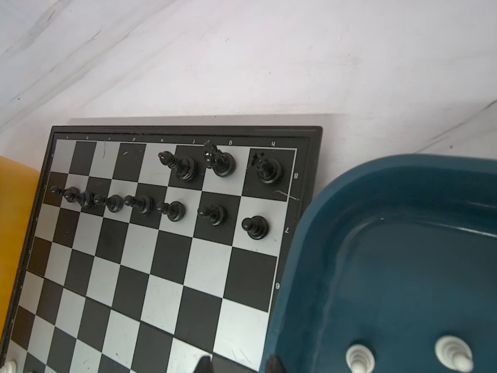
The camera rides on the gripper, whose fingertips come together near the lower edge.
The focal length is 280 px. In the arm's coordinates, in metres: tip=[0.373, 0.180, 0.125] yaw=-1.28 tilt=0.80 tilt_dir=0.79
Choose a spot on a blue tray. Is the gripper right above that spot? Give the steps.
Blue tray: at (496, 254)
Spot straight below the gripper: (274, 342)
Gap right in the picture ≈ 0.107 m
Gap up in the picture ≈ 0.040 m
Picture right, in the arm's axes = (cos(yaw), sin(yaw)) = (cos(-1.28), sin(-1.28)) = (0.287, -0.958)
Picture up, in the arm's axes = (-sin(yaw), cos(yaw)) = (0.958, 0.287)
Move = gap right × picture right + gap up × picture up = 0.107 × (0.287, -0.958) + 0.040 × (0.958, 0.287) = (0.069, -0.091) m
New position = tip + move = (0.373, 0.180) + (0.069, -0.091) = (0.442, 0.089) m
Length of the move = √(0.069² + (-0.091)²) = 0.114 m
Lined up (within 0.02 m)? 0.114 ≥ 0.02, so no
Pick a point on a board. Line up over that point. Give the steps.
Board: at (140, 294)
Spot straight below the gripper: (274, 342)
Gap right in the picture ≈ -0.132 m
Gap up in the picture ≈ 0.016 m
Picture right, in the arm's axes = (cos(yaw), sin(yaw)) = (cos(-1.28), sin(-1.28)) = (0.287, -0.958)
Picture up, in the arm's axes = (-sin(yaw), cos(yaw)) = (0.958, 0.287)
Move = gap right × picture right + gap up × picture up = -0.132 × (0.287, -0.958) + 0.016 × (0.958, 0.287) = (-0.023, 0.131) m
New position = tip + move = (0.373, 0.180) + (-0.023, 0.131) = (0.350, 0.311) m
Length of the move = √((-0.023)² + 0.131²) = 0.133 m
Already lined up (within 0.02 m)? 0.133 ≥ 0.02, so no
